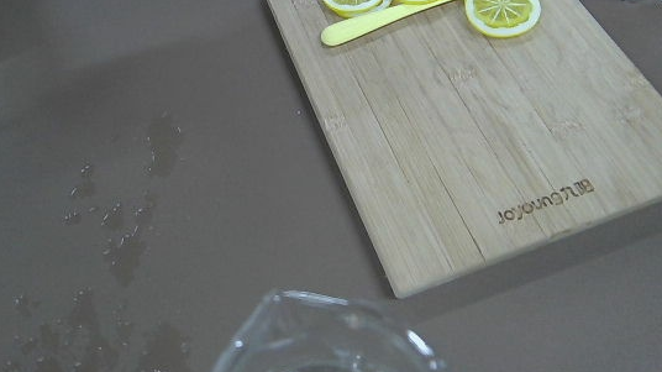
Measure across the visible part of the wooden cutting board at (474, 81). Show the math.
Real size ≈ 23.7 cm
Endpoints: (328, 138), (604, 32)
Size in pixels = √((604 − 328)² + (138 − 32)²) = 296 px
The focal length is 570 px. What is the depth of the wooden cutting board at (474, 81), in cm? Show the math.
Distance from the camera = focal length × real size / size in pixels = 570 × 23.7 / 296 = 45.6 cm
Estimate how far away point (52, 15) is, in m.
0.612
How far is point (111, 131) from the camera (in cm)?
52.0
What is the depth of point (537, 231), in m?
0.389
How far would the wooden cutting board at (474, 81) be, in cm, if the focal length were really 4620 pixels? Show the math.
Distance from the camera = focal length × real size / size in pixels = 4620 × 23.7 / 296 = 369.9 cm
